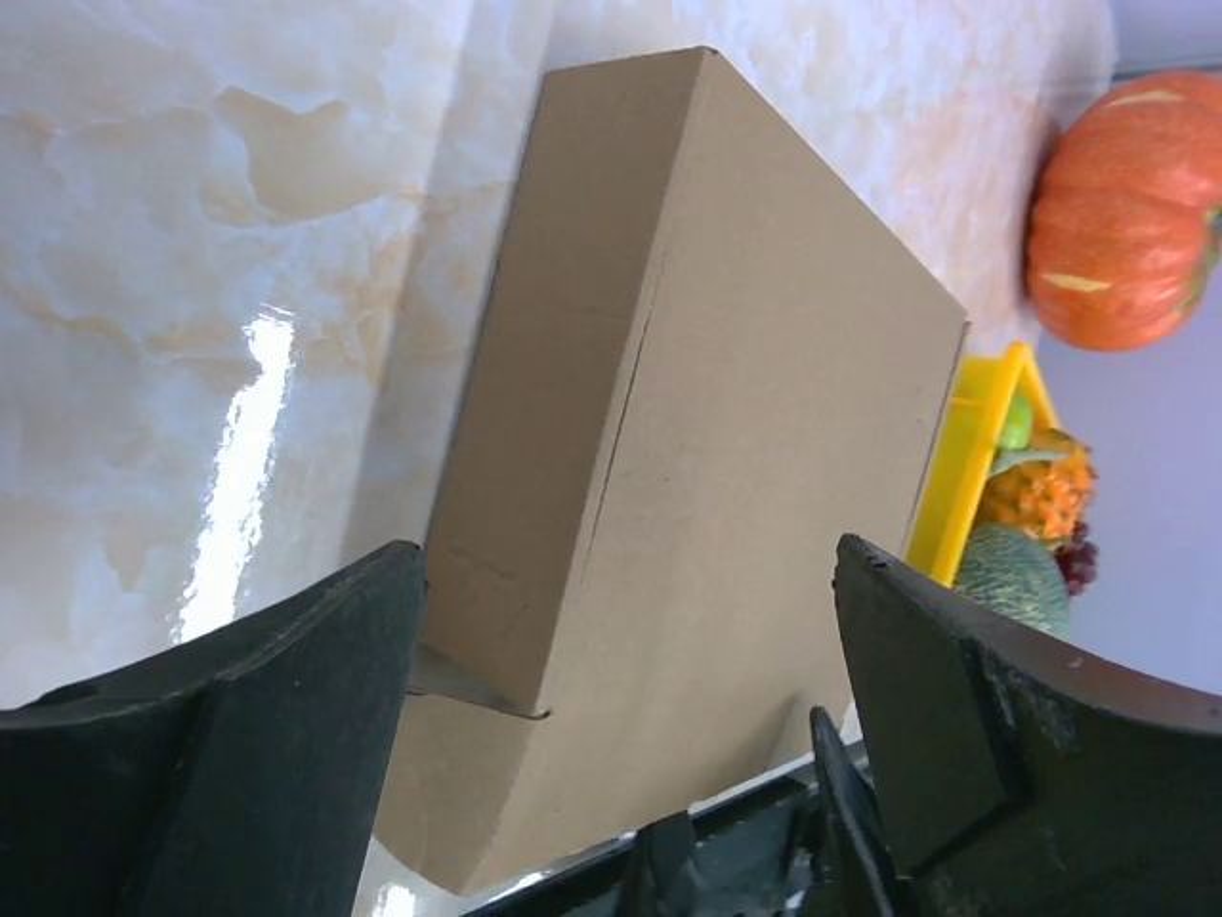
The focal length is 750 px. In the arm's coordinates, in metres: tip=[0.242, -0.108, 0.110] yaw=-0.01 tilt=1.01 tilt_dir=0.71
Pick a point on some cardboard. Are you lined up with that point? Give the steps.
Cardboard: at (715, 367)
Going straight down, the gripper lands at: (363, 467)
Offset right in the image ~ 0.080 m
Offset up in the image ~ 0.025 m
Image right, in the arm's axes = (cos(yaw), sin(yaw)) = (cos(-0.01), sin(-0.01)) = (1.000, -0.010)
Image up, in the arm's axes = (-sin(yaw), cos(yaw)) = (0.010, 1.000)
Move = offset right * image right + offset up * image up = 0.080 * (1.000, -0.010) + 0.025 * (0.010, 1.000) = (0.080, 0.024) m
Goal = tip + move = (0.242, -0.108) + (0.080, 0.024) = (0.322, -0.084) m
Distance to move = sqrt(0.080**2 + 0.024**2) = 0.084 m
Lined up (within 0.02 m)? 0.084 >= 0.02, so no
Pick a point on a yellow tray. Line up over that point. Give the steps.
Yellow tray: at (986, 383)
Going straight down, the gripper lands at: (363, 467)
Offset right in the image ~ 0.431 m
Offset up in the image ~ -0.032 m (measured parallel to the ground, though from here the point appears above the landing spot)
Image right, in the arm's axes = (cos(yaw), sin(yaw)) = (cos(-0.01), sin(-0.01)) = (1.000, -0.010)
Image up, in the arm's axes = (-sin(yaw), cos(yaw)) = (0.010, 1.000)
Move = offset right * image right + offset up * image up = 0.431 * (1.000, -0.010) + (-0.032) * (0.010, 1.000) = (0.431, -0.036) m
Goal = tip + move = (0.242, -0.108) + (0.431, -0.036) = (0.673, -0.144) m
Distance to move = sqrt(0.431**2 + (-0.036)**2) = 0.433 m
Lined up before the move (within 0.02 m)? 0.433 >= 0.02, so no
